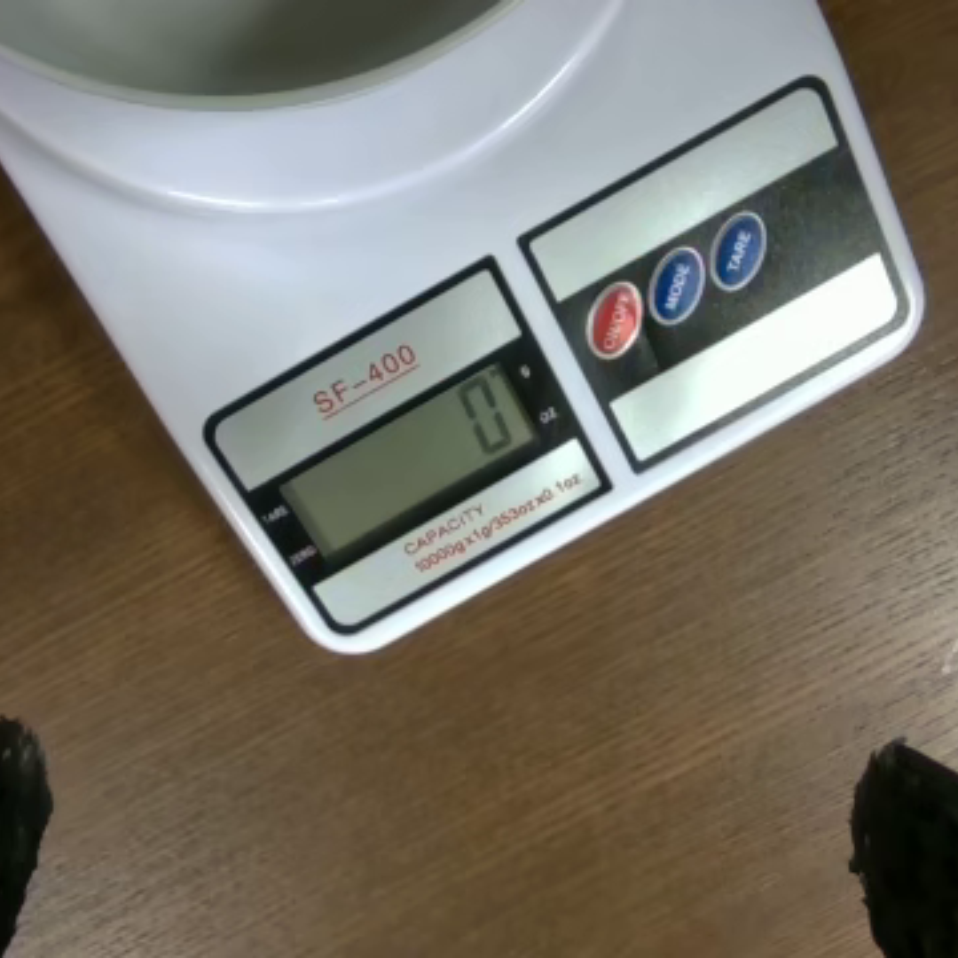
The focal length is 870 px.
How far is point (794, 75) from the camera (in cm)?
16.9
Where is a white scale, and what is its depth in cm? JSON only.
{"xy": [480, 240], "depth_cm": 17.0}
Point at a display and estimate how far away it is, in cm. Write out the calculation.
Pixel: (461, 429)
Opposite edges: (302, 522), (517, 400)
Size in pixels = √((517 - 302)² + (522 - 400)²) = 247 px
Real size ≈ 5.1 cm
Distance = focal length × real size / size in pixels = 870 × 5.1 / 247 = 18.0 cm
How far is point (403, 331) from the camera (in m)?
0.173
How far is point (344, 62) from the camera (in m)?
0.176
